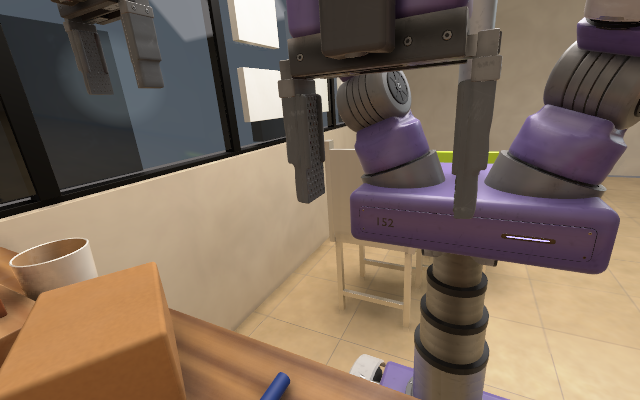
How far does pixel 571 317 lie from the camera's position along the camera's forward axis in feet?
4.992

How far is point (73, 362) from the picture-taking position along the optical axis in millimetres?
237

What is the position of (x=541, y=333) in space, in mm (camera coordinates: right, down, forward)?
(1072, 646, 1436)

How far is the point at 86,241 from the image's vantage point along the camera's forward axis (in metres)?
0.494

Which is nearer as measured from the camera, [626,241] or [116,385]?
[116,385]

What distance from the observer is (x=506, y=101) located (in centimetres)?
403.2

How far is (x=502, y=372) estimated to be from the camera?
1.253m

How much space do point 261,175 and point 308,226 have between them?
0.701 m

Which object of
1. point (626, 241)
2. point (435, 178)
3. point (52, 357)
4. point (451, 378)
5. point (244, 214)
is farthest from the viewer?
point (626, 241)

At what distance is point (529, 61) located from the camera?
3795 mm

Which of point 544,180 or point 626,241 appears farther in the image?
point 626,241

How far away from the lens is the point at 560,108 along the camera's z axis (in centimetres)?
45.0

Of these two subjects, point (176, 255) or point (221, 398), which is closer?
point (221, 398)

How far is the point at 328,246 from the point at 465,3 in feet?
7.751

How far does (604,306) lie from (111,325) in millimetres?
2197

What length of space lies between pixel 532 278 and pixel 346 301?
117.9cm

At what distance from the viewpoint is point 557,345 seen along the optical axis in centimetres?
136.4

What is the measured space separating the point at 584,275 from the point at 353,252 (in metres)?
1.465

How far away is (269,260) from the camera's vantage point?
1.832 m

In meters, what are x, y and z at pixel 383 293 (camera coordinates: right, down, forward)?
(0.388, 0.571, 1.812)

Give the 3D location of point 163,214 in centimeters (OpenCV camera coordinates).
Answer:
(-61.4, 5.7, 116.4)

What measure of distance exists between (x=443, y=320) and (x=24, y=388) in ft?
2.132

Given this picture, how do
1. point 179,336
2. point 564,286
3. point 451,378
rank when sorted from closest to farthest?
point 179,336, point 451,378, point 564,286
